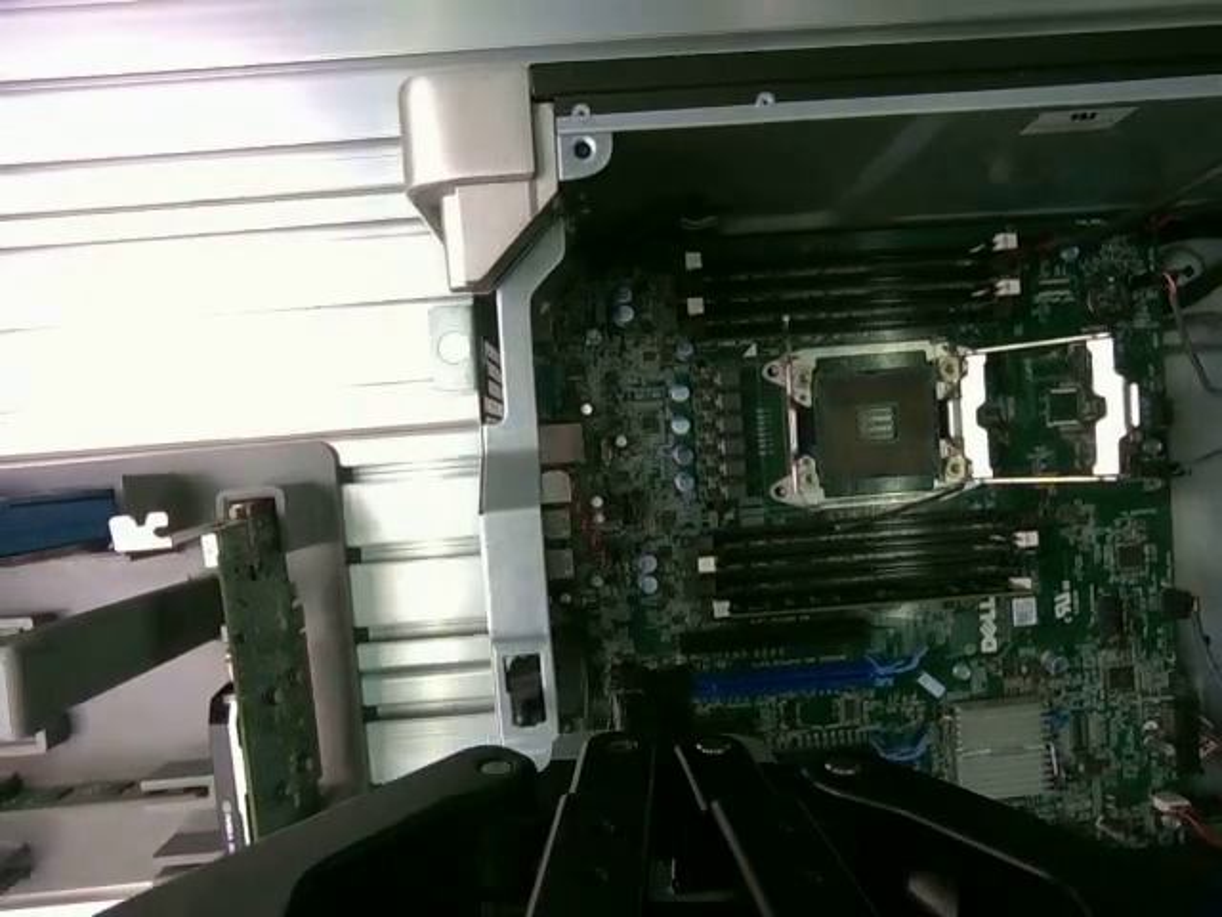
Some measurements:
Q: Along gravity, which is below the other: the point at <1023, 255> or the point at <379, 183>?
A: point at <379, 183>
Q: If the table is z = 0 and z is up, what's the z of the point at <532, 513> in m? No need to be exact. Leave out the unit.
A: 0.16
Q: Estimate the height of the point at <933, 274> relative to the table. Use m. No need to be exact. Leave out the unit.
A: 0.02
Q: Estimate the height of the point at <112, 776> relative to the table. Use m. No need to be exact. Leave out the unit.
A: 0.00
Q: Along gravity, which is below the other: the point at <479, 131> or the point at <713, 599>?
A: point at <713, 599>
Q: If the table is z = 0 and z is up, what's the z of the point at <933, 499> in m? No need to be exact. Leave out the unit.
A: 0.02
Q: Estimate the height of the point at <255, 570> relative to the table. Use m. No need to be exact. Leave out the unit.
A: 0.06
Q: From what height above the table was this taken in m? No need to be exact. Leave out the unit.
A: 0.37
